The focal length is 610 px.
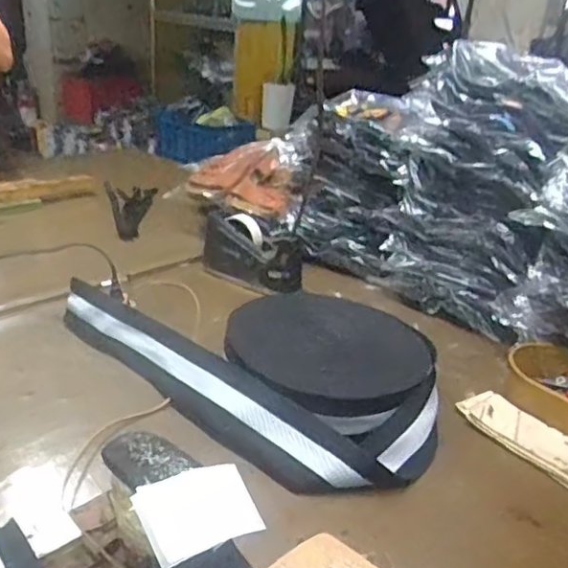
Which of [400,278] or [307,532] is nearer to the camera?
[307,532]

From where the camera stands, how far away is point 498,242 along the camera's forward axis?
100.3cm

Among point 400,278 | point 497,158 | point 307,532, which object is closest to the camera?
point 307,532

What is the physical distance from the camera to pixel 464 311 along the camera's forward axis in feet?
3.54

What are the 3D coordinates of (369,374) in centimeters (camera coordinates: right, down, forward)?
(10.6, 11.5, 74.9)

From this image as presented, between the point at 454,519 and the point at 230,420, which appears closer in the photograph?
the point at 454,519

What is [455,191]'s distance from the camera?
3.416 ft

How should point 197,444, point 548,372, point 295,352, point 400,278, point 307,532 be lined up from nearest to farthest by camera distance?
point 307,532, point 197,444, point 295,352, point 548,372, point 400,278

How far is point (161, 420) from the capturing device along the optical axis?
0.73m

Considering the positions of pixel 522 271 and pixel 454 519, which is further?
pixel 522 271

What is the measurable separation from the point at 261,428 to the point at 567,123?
643mm

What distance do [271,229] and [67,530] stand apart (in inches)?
32.63

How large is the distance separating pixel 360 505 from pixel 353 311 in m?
0.32

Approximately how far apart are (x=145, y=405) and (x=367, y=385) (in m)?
0.28

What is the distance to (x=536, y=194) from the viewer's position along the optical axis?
940mm

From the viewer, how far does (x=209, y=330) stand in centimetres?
116.9

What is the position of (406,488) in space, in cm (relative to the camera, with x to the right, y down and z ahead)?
(13.8, 23.2, 66.3)

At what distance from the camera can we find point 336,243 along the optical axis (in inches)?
49.67

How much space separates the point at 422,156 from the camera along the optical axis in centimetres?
108.8

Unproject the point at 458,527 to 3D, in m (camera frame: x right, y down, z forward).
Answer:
(0.187, 0.261, 0.626)

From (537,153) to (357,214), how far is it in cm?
36.5

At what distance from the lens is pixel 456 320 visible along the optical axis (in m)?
1.09

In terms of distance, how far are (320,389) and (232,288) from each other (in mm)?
453
